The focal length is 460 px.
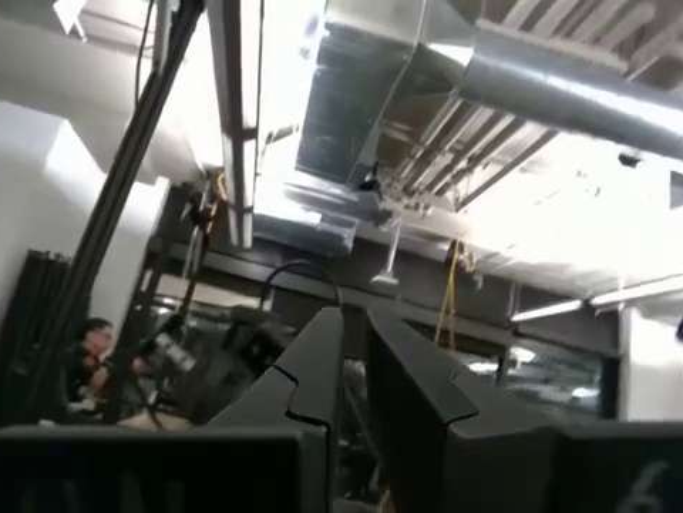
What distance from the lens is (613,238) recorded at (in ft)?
11.789

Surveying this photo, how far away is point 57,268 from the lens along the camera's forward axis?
3.586 m

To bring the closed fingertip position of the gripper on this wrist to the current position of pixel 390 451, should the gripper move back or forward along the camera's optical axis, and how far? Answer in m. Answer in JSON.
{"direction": "back", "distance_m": 0.025}

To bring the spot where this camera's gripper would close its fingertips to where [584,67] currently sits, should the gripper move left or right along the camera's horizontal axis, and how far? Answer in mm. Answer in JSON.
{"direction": "right", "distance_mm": 1039}

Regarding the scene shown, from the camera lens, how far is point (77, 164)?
12.602ft

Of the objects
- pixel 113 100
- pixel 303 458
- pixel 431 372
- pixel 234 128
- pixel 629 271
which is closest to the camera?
pixel 303 458

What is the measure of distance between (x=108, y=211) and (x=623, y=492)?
0.802m

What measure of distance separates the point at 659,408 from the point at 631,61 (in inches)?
115.22

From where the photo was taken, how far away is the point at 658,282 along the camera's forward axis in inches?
134.84

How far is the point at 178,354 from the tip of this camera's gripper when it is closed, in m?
0.360

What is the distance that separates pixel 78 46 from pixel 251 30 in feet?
5.098

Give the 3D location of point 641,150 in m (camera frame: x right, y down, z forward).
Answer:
(1.391, -0.494, 2.190)

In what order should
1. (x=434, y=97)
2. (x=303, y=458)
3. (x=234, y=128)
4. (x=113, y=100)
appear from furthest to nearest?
(x=113, y=100), (x=234, y=128), (x=434, y=97), (x=303, y=458)

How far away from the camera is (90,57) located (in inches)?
117.03

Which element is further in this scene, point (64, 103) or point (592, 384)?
point (592, 384)

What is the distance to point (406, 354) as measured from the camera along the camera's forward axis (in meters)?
0.079

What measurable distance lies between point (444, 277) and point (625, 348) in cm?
162.3

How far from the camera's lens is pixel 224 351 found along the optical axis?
434mm

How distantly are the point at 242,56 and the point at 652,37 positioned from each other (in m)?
1.895

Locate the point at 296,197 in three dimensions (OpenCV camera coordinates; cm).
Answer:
(-36.9, -48.1, 375.1)

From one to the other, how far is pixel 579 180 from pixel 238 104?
224.2 cm

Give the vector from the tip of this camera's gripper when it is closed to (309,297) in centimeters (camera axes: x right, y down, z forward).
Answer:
(-29.1, 33.5, 394.0)

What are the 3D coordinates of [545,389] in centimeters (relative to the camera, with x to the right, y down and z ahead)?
(173.9, 113.5, 401.4)

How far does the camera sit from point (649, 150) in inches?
85.75

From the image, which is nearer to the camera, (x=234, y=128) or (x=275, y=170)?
(x=234, y=128)

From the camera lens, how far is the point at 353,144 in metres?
2.839

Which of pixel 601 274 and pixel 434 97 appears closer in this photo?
pixel 434 97
